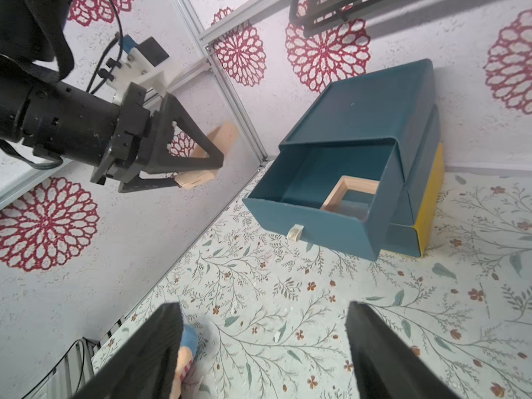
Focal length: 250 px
How far is the yellow strip in front of your fingers, counting only the direction they point? 0.274 metres.
Should the jaws be shifted right to match up with the yellow strip? (yes/no) Yes.
